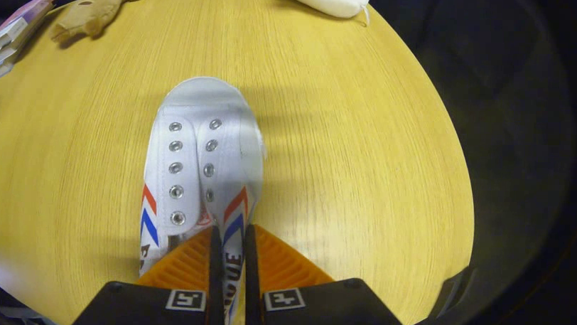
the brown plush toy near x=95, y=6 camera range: 0.189 m.
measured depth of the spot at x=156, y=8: 0.269 m.
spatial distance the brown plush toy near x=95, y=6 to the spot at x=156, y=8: 0.115 m.
